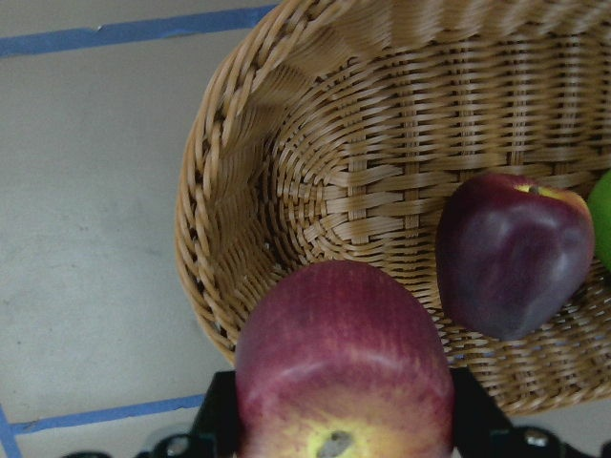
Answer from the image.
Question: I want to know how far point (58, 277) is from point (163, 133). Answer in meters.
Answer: 0.112 meters

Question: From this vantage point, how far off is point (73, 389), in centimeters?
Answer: 29.9 centimeters

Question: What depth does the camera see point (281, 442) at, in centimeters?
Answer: 11.5 centimeters

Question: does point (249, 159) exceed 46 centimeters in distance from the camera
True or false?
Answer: False

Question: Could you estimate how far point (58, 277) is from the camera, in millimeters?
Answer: 273 millimeters

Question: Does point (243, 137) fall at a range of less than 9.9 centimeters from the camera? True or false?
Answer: False

